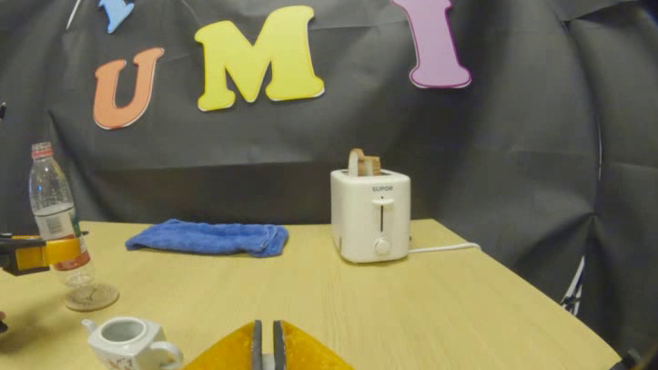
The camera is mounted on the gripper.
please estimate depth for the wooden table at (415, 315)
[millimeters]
310 millimeters
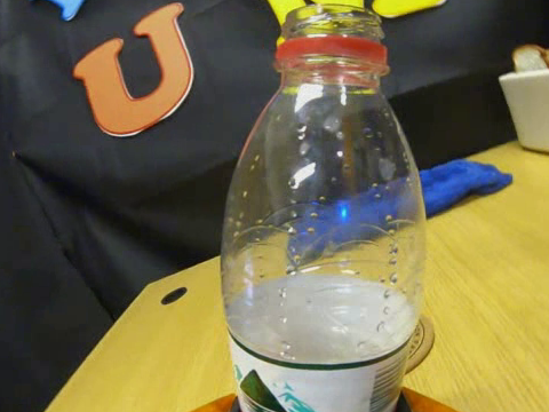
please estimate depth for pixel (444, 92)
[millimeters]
578 millimeters
